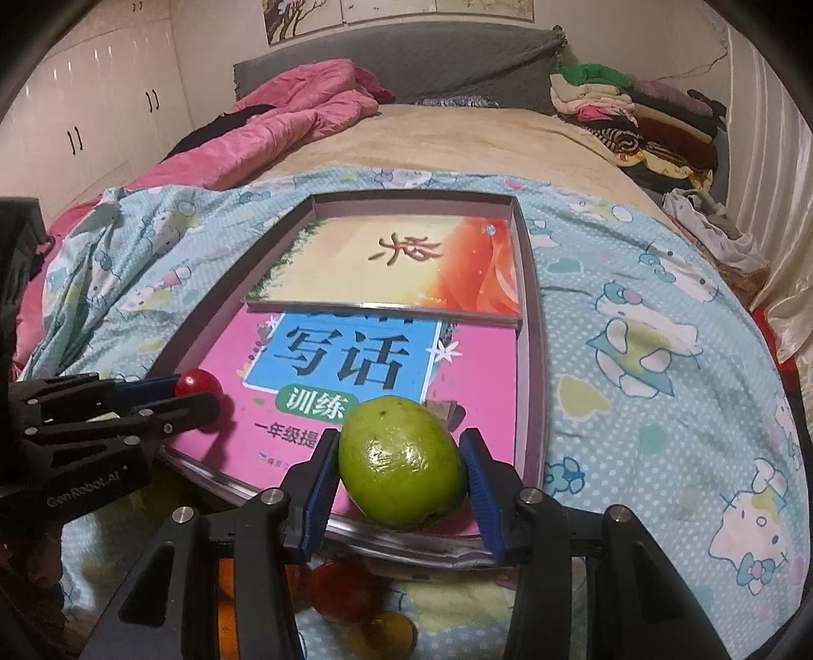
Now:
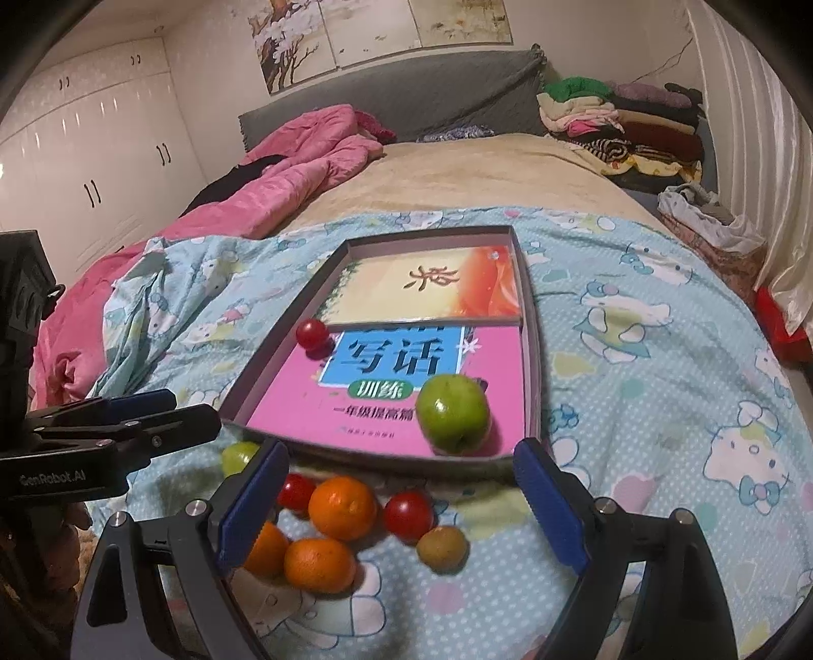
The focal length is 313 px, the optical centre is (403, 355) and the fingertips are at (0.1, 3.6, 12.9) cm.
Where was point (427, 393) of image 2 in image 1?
[358, 425]
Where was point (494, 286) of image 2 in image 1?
[487, 269]
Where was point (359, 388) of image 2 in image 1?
[290, 397]
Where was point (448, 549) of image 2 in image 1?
[386, 648]
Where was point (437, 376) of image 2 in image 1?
[386, 396]
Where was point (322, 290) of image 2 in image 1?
[271, 254]
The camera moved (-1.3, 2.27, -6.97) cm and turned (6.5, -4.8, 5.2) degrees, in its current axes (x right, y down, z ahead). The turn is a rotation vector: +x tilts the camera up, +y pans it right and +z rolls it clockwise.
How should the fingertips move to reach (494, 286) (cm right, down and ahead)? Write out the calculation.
Match in image 1: (487, 269)
Lens distortion: too large to triangulate
Estimated depth ≈ 28.4 cm
Right of the camera ≈ 8.7 cm
Down from the camera ≈ -6.7 cm
From the fingertips = (right, down, depth) - fingertips = (8.7, -6.7, 28.4) - (0.1, 3.6, 12.9) = (8.6, -10.3, 15.5) cm
Between the fingers? no
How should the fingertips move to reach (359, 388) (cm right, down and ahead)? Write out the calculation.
Match in image 1: (290, 397)
Lens distortion: small
Corrected for the turn = (290, 397) rotated by (-6.5, 4.8, -5.2) degrees = (322, 441)
Parallax in y = 441 - 388 = 53 px
Pixels from centre = 441 - 355 = 86 px
Depth = (focal length * move down - pixels from centre * move ahead) / parallax = (313 * 2.27 - 86 * (-6.97)) / 53 = (710.51 - (-599.42)) / 53 = 1309.93 / 53 = 24.7 cm
Right of the camera = (x - centre x) * depth / focal length = (359 - 403) * 24.7 / 313 = -3.5 cm
Down from the camera = (y - centre y) * depth / focal length = (388 - 355) * 24.7 / 313 = 2.6 cm
From the fingertips = (right, down, depth) - fingertips = (-3.5, 2.6, 24.7) - (0.1, 3.6, 12.9) = (-3.6, -1.0, 11.8) cm
Between the fingers? no
